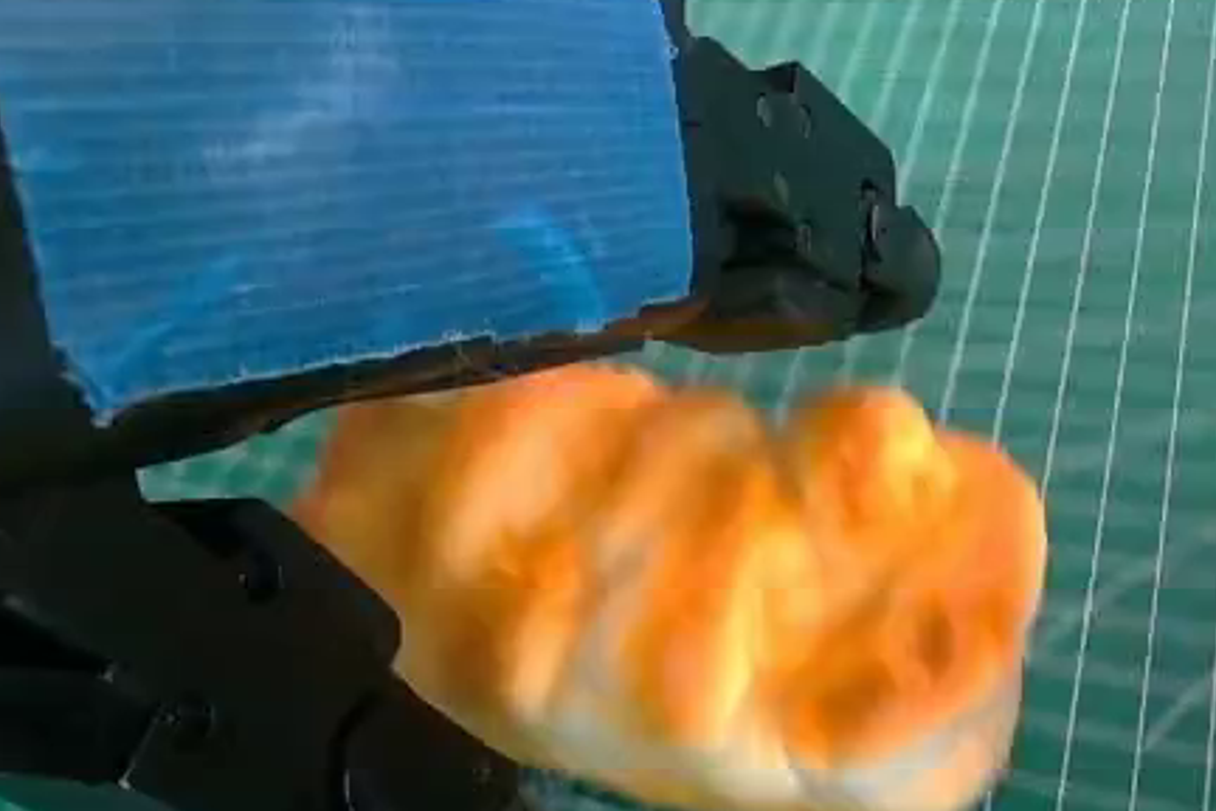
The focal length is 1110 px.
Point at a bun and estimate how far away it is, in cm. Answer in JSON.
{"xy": [688, 604], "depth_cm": 13.5}
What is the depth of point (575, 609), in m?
0.138
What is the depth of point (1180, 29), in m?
0.237
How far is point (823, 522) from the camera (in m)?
0.139
